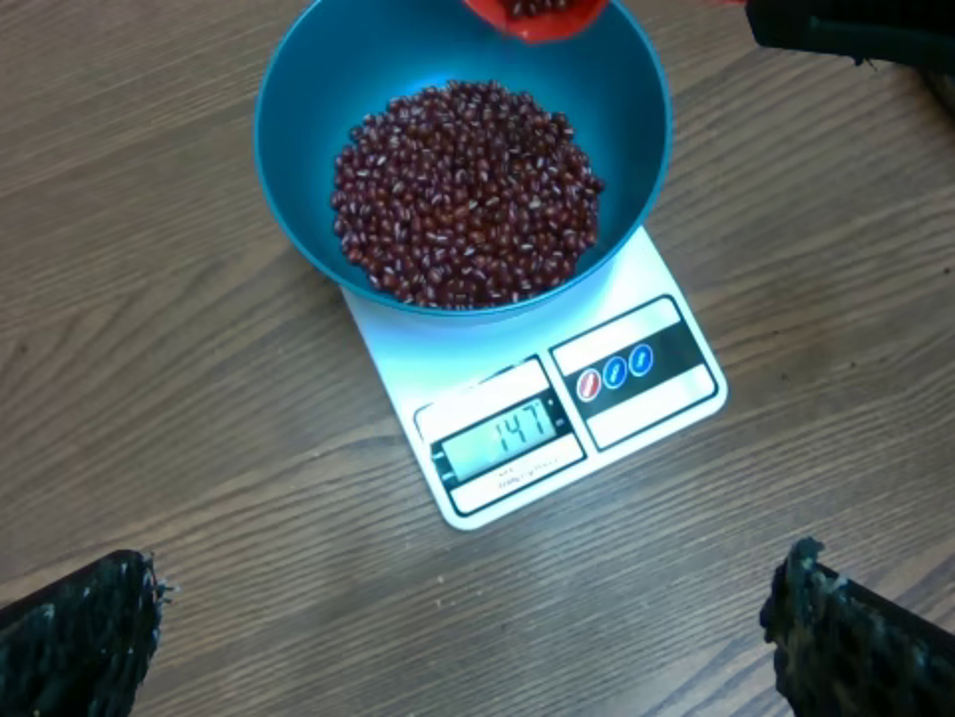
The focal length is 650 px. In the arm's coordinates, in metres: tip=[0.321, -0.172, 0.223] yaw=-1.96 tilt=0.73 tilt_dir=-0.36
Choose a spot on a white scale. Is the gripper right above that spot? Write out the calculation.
White scale: pixel (538, 391)
Where the gripper would land: (480, 555)
Error right in the image ≈ 0.028 m
Error up in the image ≈ 0.077 m
Image right, in the arm's axes = (cos(yaw), sin(yaw)) = (cos(-1.96), sin(-1.96)) = (-0.379, -0.925)
Image up, in the arm's axes = (-sin(yaw), cos(yaw)) = (0.925, -0.379)
Move = error right × image right + error up × image up = 0.028 × (-0.379, -0.925) + 0.077 × (0.925, -0.379) = (0.061, -0.055) m
Goal = tip + move = (0.321, -0.172) + (0.061, -0.055) = (0.382, -0.227) m
Length of the move = √(0.061² + (-0.055)²) = 0.082 m
Lined up (within 0.02 m)? 0.082 ≥ 0.02, so no
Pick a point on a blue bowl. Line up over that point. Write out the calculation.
Blue bowl: pixel (365, 50)
Where the gripper would land: (480, 555)
Error right in the image ≈ -0.055 m
Error up in the image ≈ 0.228 m
Image right, in the arm's axes = (cos(yaw), sin(yaw)) = (cos(-1.96), sin(-1.96)) = (-0.379, -0.925)
Image up, in the arm's axes = (-sin(yaw), cos(yaw)) = (0.925, -0.379)
Move = error right × image right + error up × image up = -0.055 × (-0.379, -0.925) + 0.228 × (0.925, -0.379) = (0.232, -0.036) m
Goal = tip + move = (0.321, -0.172) + (0.232, -0.036) = (0.553, -0.208) m
Length of the move = √(0.232² + (-0.036)²) = 0.235 m
Lined up before the move (within 0.02 m)? 0.235 ≥ 0.02, so no
